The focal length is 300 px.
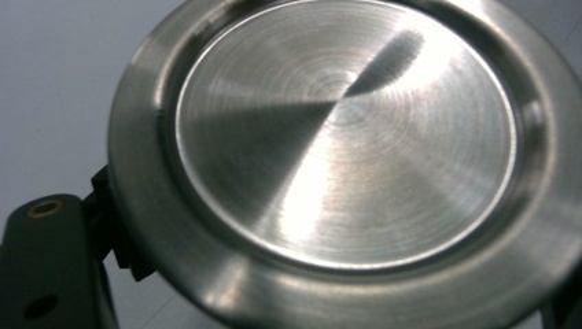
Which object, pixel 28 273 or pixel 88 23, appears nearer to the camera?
pixel 28 273

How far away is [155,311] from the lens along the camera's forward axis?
0.14 m

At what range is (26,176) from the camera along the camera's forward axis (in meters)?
0.18

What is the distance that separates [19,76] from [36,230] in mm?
224

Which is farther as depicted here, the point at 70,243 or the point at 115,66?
the point at 115,66

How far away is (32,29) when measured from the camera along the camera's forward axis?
241 mm

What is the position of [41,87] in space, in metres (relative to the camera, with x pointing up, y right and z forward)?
(0.055, -0.178, 0.212)

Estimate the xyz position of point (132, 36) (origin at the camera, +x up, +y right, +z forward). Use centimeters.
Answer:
(10.6, -13.0, 24.4)

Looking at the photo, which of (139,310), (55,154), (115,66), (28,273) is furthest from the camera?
(115,66)

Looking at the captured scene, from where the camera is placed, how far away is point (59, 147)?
187 mm

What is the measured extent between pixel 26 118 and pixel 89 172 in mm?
66

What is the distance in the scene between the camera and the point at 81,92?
0.21 meters

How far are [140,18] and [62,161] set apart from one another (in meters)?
0.14

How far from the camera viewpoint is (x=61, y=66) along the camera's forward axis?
0.22m

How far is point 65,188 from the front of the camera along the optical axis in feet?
0.57

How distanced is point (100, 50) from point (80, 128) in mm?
77

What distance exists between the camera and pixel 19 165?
17.9cm

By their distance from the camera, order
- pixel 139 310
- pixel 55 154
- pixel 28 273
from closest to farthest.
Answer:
pixel 28 273, pixel 139 310, pixel 55 154

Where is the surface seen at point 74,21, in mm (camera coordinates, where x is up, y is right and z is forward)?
(121, -182, 249)

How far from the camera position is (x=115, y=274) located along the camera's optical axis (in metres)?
0.15

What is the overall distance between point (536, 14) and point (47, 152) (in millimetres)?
436

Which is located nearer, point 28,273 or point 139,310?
point 28,273

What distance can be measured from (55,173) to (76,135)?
2.9 cm
